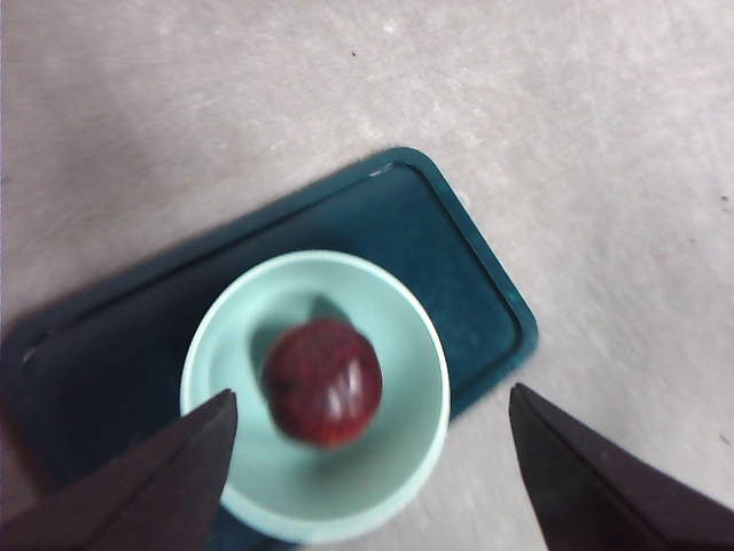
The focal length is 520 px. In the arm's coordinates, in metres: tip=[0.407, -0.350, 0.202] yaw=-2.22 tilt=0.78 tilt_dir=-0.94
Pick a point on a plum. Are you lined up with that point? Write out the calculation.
Plum: at (322, 382)
Spot straight below the gripper: (301, 443)
Error right in the image ≈ 0.007 m
Error up in the image ≈ 0.025 m
Image right, in the arm's axes = (cos(yaw), sin(yaw)) = (cos(-2.22), sin(-2.22)) = (-0.605, -0.797)
Image up, in the arm's axes = (-sin(yaw), cos(yaw)) = (0.797, -0.605)
Move = error right × image right + error up × image up = 0.007 × (-0.605, -0.797) + 0.025 × (0.797, -0.605) = (0.016, -0.021) m
Goal = tip + move = (0.407, -0.350) + (0.016, -0.021) = (0.423, -0.371) m
Distance to move = √(0.016² + (-0.021)²) = 0.026 m
Lined up (within 0.02 m)? 0.026 ≥ 0.02, so no
